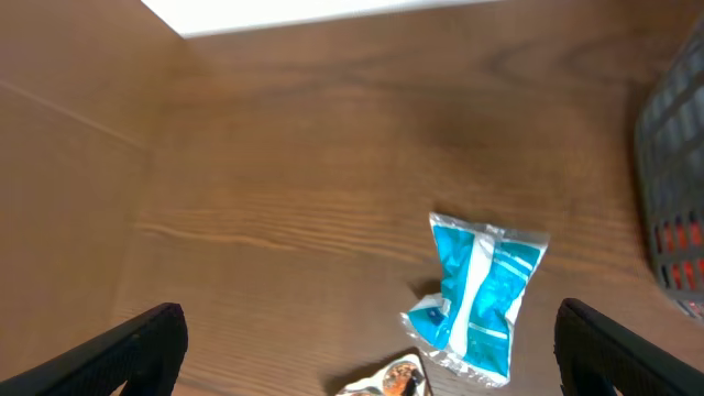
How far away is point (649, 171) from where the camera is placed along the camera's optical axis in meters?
0.330

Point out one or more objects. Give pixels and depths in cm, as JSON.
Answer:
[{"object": "brown bag", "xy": [391, 378], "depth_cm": 37.6}, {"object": "blue pack", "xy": [479, 297], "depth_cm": 33.7}]

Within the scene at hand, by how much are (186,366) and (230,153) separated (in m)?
0.296

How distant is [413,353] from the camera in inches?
15.26

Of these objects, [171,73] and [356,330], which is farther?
[171,73]

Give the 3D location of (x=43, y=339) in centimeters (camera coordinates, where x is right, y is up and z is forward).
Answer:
(-40.1, -18.1, 45.5)

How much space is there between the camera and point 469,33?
0.457 meters

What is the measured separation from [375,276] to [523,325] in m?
0.163

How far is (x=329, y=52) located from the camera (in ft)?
1.686

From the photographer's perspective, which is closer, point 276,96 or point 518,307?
point 518,307

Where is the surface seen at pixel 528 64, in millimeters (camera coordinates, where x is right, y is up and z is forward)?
(208, 161, 425)

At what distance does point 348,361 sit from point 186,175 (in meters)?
0.357

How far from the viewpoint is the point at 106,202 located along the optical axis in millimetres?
517

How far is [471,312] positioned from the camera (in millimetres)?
333

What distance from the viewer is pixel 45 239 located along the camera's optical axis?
45.1 centimetres

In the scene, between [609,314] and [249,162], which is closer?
[609,314]

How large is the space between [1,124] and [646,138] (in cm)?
69.1

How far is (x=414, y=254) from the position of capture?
41.4cm
